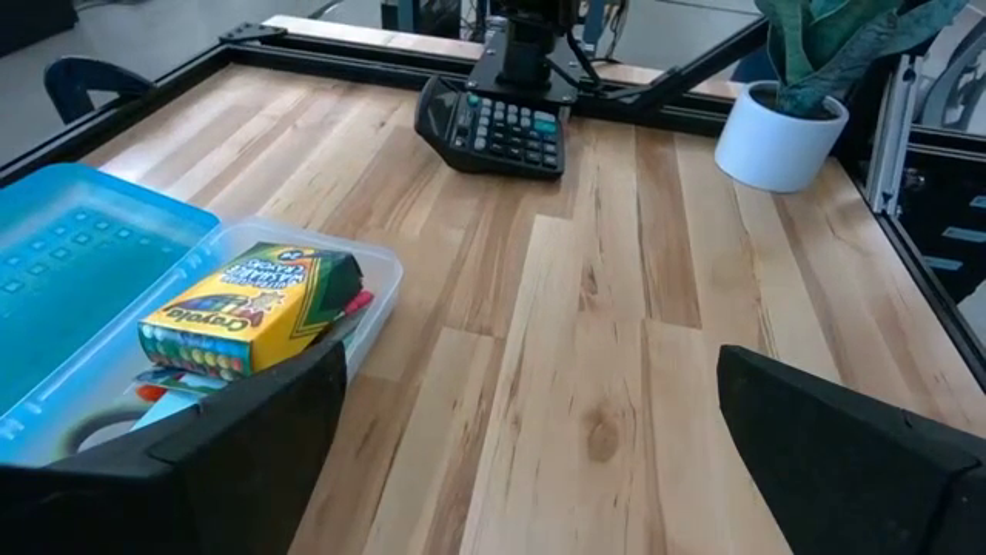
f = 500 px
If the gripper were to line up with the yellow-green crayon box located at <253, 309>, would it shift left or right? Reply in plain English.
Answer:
Measured against the claw, the yellow-green crayon box located at <253, 309> lies left.
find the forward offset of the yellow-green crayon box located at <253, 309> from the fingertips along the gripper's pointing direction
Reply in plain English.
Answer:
For the fingertips to be even with the yellow-green crayon box located at <253, 309>, the arm must advance 146 millimeters.
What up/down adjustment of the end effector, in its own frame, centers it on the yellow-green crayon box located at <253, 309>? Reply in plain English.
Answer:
The up/down offset of the yellow-green crayon box located at <253, 309> from the tool axis, in the gripper frame, is 48 millimeters down.
